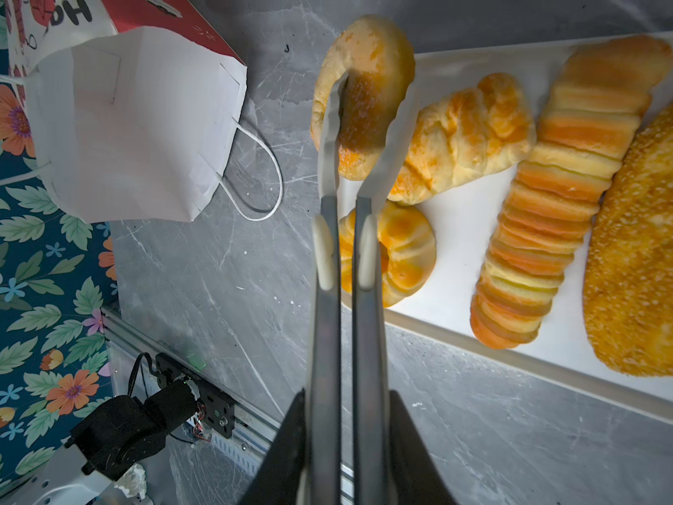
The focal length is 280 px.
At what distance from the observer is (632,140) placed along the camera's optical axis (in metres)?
0.160

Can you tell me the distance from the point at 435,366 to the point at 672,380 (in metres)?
0.163

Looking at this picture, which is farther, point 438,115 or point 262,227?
point 262,227

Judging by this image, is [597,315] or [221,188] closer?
[597,315]

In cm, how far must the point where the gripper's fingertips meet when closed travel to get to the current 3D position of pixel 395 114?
12.5

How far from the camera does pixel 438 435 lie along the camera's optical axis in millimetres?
295

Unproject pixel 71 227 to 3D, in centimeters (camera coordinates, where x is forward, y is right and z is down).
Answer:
(58.0, -52.5, -4.8)

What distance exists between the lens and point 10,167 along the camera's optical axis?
1.622 ft

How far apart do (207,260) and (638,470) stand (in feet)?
1.630

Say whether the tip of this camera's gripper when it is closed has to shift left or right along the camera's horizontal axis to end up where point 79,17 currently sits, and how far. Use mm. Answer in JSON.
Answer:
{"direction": "left", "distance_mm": 181}

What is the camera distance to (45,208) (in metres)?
0.543

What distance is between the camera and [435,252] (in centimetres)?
24.4

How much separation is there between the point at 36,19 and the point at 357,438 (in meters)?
0.321

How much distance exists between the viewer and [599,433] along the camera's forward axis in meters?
0.222

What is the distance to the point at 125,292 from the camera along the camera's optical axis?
586 millimetres

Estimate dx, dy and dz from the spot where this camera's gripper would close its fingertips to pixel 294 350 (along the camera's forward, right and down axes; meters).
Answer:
(0.280, -0.055, 0.072)

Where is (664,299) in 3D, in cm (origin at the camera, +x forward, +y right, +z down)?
(14.4, 17.4, 2.3)

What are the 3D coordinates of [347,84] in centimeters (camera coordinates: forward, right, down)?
(14.4, 0.6, -8.2)

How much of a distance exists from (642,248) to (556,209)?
0.148 ft

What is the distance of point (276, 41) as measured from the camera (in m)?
0.291

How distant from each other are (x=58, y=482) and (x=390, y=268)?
0.452 m

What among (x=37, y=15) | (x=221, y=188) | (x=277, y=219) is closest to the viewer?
(x=37, y=15)

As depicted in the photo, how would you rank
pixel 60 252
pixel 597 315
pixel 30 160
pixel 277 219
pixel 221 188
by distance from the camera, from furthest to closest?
pixel 60 252 > pixel 30 160 > pixel 221 188 > pixel 277 219 > pixel 597 315

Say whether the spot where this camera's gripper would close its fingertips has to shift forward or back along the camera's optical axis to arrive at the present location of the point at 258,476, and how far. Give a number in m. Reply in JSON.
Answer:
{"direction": "back", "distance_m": 0.037}

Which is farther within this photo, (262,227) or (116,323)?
(116,323)

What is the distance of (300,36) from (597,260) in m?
0.304

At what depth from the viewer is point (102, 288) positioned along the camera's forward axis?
2.139 feet
